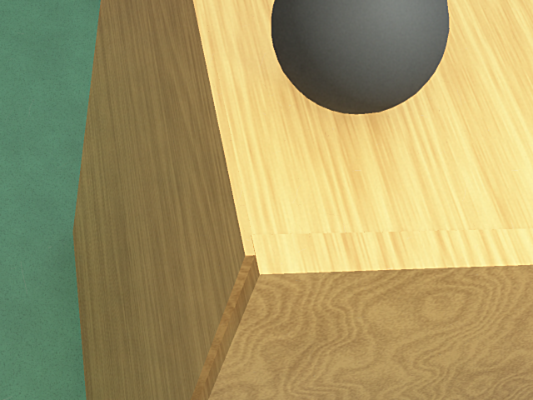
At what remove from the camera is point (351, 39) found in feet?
1.055

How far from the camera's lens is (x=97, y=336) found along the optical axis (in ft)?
2.371

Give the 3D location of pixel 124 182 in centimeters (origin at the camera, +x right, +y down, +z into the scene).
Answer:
(-8.8, -1.1, 58.1)

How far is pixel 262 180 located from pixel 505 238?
0.093m

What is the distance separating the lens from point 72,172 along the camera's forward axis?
952mm

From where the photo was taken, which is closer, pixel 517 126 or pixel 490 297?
pixel 490 297

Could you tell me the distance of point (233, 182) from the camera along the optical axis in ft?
1.102

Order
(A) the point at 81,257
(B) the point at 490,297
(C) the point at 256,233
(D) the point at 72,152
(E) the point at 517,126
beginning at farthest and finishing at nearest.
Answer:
(D) the point at 72,152 > (A) the point at 81,257 > (E) the point at 517,126 > (B) the point at 490,297 > (C) the point at 256,233

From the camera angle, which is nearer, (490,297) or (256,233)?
(256,233)

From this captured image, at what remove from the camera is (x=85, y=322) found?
0.808 m

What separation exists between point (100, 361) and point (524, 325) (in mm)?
404

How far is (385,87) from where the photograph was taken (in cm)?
33.3

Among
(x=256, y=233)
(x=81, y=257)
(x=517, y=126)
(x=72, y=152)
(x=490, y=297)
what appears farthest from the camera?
(x=72, y=152)

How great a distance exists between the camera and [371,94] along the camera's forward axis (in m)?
0.335

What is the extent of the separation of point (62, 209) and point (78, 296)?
0.104 metres

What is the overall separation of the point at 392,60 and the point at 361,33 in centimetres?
1.5

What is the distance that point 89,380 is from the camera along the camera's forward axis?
0.782m

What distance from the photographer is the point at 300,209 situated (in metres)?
0.335

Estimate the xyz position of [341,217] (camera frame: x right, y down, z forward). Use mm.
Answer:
(27, 6, 338)

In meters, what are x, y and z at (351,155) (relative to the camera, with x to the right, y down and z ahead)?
(0.032, -0.017, 0.357)

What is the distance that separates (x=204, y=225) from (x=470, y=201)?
105 mm

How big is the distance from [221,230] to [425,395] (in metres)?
0.143

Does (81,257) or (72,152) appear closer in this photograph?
(81,257)
